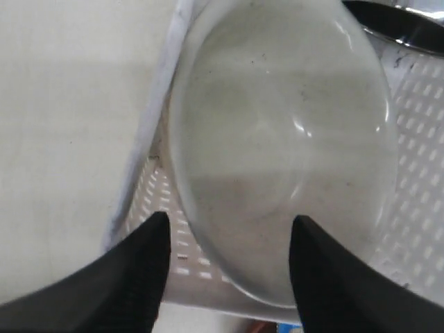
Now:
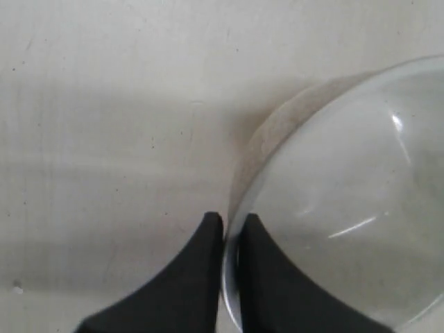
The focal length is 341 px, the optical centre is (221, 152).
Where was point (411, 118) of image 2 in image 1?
out of view
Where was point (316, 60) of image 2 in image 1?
out of view
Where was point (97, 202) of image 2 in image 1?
out of view
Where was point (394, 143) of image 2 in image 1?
out of view
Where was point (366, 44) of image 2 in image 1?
out of view
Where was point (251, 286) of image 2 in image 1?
on the gripper
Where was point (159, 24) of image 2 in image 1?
out of view
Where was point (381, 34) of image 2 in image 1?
out of view
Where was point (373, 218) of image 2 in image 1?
out of view
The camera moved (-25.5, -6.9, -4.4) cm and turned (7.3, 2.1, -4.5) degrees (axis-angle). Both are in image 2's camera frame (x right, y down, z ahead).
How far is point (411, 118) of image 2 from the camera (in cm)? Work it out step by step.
Match in image 1: out of view, so can't triangulate
Depth ~ 15.5 cm
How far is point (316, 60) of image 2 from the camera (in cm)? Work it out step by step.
Match in image 1: out of view, so can't triangulate
Depth ~ 16.4 cm
